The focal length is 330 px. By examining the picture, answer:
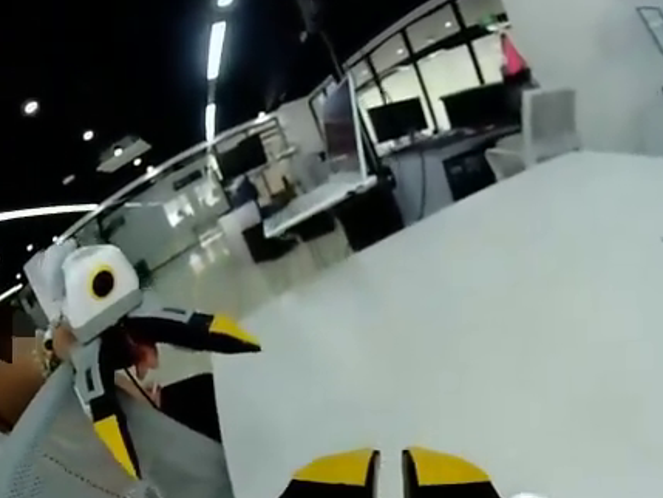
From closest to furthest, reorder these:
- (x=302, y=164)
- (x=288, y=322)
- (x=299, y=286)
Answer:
(x=288, y=322) → (x=299, y=286) → (x=302, y=164)

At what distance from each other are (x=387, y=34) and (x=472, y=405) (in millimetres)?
4583

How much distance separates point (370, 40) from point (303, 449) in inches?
190.76

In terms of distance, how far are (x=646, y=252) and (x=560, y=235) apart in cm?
14.4

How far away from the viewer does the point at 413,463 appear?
0.269ft

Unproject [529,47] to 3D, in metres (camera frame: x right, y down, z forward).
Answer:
(1.316, -1.537, 1.715)

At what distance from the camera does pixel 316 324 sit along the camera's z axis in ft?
1.488

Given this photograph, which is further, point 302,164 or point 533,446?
point 302,164

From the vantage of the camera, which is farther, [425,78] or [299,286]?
[425,78]

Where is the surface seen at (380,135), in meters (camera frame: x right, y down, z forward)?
(0.397, -0.995, 2.702)

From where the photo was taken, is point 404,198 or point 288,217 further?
point 404,198

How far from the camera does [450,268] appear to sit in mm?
448

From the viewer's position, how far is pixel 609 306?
0.770 feet

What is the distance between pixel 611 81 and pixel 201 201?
5.446 metres

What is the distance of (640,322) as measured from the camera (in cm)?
19.6

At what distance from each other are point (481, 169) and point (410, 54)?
262.4cm

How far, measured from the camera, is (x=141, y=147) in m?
4.097

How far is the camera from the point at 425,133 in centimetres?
278.6

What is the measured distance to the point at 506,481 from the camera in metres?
0.147

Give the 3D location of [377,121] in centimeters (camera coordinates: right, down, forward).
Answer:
(36.2, -111.1, 266.1)

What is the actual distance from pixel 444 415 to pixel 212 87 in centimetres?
466.4

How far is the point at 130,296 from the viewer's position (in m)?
0.244

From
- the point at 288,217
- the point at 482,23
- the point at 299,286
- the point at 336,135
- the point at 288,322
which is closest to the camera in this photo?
the point at 288,322
